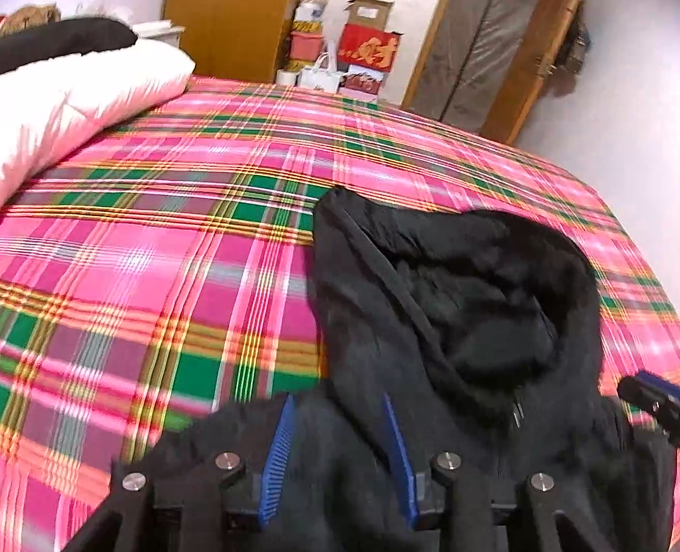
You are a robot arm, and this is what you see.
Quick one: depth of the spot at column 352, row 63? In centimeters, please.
Around 190.6 cm.
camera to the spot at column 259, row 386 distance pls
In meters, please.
0.217 m from the camera.
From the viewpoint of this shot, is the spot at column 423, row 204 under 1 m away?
yes
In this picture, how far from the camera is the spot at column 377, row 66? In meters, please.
That's 1.925 m.
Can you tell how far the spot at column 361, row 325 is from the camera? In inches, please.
Roughly 8.6 in from the viewpoint.
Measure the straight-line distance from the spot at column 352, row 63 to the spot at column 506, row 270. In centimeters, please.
It's about 221.2 cm.
